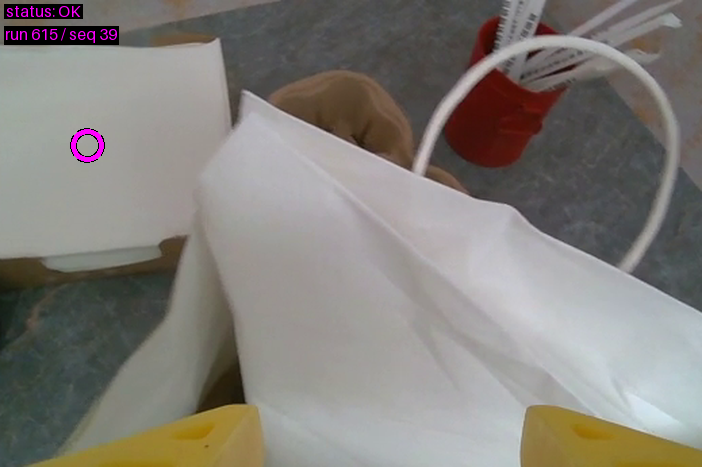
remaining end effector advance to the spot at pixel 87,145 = 32.9 centimeters.
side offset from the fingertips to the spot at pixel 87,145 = 23.9 centimeters to the left.
